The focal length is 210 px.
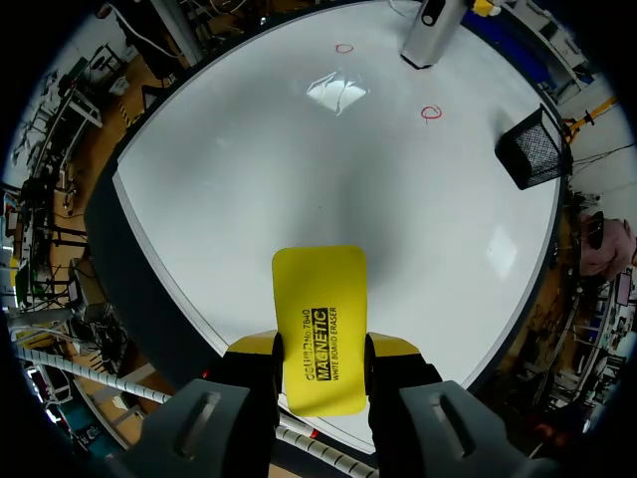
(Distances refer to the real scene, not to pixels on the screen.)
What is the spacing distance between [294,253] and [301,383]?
0.069m

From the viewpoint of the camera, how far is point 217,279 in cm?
18.2

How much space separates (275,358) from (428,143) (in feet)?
0.787

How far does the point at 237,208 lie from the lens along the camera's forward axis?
0.187 m

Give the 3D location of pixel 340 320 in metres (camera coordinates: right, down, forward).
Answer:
(0.008, 0.037, 0.099)

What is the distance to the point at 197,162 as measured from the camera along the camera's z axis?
0.191 meters

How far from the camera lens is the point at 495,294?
181 millimetres

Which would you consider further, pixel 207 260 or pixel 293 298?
pixel 207 260

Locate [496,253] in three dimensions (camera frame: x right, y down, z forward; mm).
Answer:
(202, 11, 184)

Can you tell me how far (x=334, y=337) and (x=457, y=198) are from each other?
7.49 inches

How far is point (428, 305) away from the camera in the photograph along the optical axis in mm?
180

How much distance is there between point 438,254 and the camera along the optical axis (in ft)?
0.604

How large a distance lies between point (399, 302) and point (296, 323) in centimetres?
11.8

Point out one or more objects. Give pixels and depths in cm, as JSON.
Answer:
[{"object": "yellow eraser", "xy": [318, 319], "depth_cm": 9.9}]

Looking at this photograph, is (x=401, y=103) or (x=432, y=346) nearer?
(x=432, y=346)

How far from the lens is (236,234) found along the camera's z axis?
18.5cm

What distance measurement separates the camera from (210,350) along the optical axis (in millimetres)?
176

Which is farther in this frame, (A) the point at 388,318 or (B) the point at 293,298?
(A) the point at 388,318
